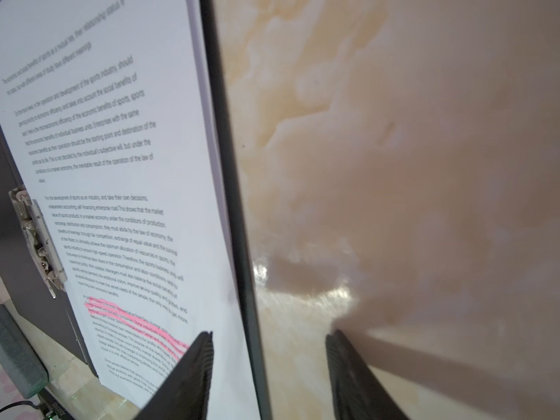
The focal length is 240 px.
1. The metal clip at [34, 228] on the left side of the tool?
Yep
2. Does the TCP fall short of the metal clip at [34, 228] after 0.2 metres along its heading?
Nope
